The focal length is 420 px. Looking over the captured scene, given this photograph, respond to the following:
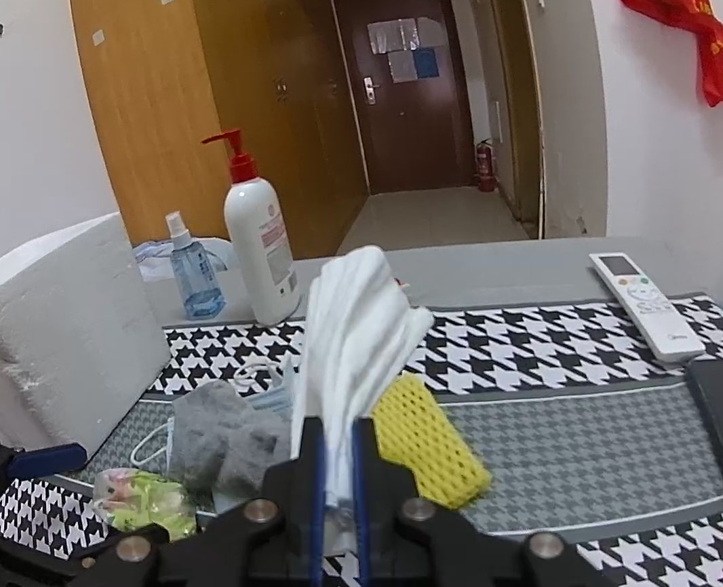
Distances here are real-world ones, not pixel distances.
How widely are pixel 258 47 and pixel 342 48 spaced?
201.7 cm

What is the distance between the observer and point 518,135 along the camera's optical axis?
2.44 meters

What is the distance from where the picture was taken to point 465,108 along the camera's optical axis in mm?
3418

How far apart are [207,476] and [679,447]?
297mm

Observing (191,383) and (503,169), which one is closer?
(191,383)

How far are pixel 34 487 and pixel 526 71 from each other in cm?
285.6

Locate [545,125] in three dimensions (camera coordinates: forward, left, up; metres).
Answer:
(1.700, -0.865, 0.796)

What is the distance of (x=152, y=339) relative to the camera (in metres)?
0.36

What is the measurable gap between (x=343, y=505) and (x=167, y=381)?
0.31m

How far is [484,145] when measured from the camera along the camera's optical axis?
3.43 metres

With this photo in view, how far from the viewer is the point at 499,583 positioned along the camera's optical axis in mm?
59

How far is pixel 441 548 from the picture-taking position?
0.210 ft

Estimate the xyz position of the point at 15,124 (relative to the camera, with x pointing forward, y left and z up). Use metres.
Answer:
(0.977, 1.181, 0.623)

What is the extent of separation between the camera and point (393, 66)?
10.972 ft

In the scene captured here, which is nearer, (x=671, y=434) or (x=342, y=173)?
(x=671, y=434)

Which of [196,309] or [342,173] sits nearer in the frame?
[196,309]

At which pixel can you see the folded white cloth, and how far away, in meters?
(357, 329), 0.157 meters

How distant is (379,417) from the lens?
0.26m
